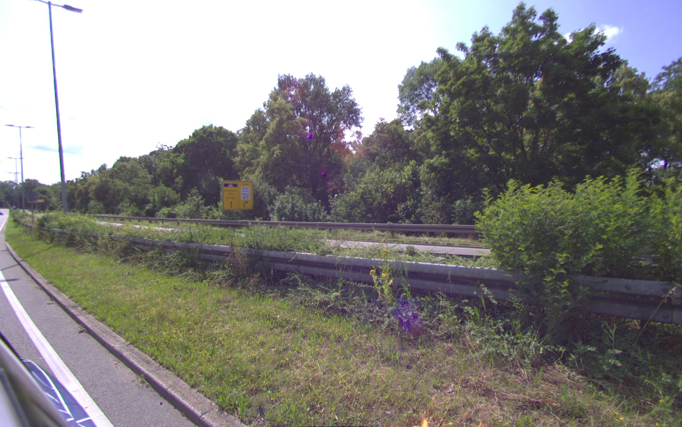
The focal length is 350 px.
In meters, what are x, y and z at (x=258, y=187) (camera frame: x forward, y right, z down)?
(30.47, -6.67, -2.05)

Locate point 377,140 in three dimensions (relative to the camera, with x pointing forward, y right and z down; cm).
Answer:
(4555, 538, -891)

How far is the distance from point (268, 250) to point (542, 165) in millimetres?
13842

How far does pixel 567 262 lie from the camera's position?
9.55 feet

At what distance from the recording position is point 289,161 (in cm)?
3311

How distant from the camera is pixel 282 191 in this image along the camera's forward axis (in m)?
33.8

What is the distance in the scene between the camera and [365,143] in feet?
180

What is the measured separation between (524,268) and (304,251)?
228 inches

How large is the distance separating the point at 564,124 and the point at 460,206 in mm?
4995

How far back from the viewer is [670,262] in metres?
2.74

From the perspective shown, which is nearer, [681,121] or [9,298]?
[9,298]

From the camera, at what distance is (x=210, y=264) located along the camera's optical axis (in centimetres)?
669

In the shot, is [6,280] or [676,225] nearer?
[676,225]

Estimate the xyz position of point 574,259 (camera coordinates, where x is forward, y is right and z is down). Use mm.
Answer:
(2813, 1898, 363)

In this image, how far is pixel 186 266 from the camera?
7163 mm

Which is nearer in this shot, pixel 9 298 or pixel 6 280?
pixel 9 298

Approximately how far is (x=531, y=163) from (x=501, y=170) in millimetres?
1195

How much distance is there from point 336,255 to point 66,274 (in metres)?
7.04

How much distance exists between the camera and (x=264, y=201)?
99.4 feet

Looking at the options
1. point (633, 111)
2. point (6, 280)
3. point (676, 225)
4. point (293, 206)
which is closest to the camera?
point (676, 225)

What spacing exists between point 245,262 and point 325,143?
39.7m

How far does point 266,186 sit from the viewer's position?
3056 centimetres

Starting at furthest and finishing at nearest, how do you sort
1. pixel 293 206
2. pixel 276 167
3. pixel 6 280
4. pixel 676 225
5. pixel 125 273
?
1. pixel 276 167
2. pixel 293 206
3. pixel 6 280
4. pixel 125 273
5. pixel 676 225
